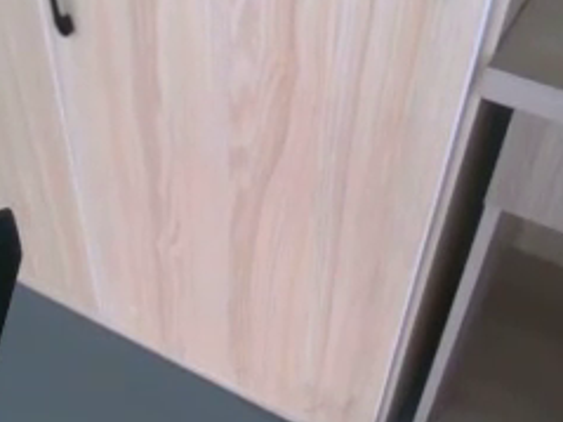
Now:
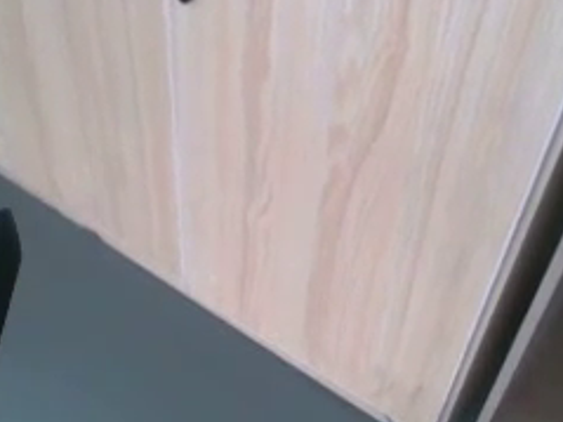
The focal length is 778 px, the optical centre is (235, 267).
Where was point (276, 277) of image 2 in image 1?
[196, 304]
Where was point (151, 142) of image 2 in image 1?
[51, 179]
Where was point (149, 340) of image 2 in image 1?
[74, 380]
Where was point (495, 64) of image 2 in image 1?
[388, 79]
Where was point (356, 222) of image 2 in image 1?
[269, 244]
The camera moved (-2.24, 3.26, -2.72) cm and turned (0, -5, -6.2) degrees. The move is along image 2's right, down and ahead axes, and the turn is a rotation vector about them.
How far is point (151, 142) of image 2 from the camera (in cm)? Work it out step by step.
Match in image 1: (51, 179)
Lens distortion: small
Without the rotation = (51, 179) rotated by (0, 5, 6.2) degrees = (132, 165)
Parallax in y = 165 - 142 = 23 px
Pixels from centre = 165 - 267 = -102 px
Depth = (focal length * move down - pixels from centre * move ahead) / parallax = (778 * 3.26 - (-102) * (-2.72)) / 23 = (2536.28 - 277.44) / 23 = 2258.84 / 23 = 98.2 cm
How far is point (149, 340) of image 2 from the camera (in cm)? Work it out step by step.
Match in image 1: (74, 380)
Lens distortion: small
Without the rotation = (74, 380) rotated by (0, 5, 6.2) degrees = (133, 364)
Parallax in y = 364 - 340 = 24 px
Pixels from centre = 364 - 267 = 97 px
Depth = (focal length * move down - pixels from centre * move ahead) / parallax = (778 * 3.26 - 97 * (-2.72)) / 24 = (2536.28 - (-263.84)) / 24 = 2800.12 / 24 = 116.7 cm
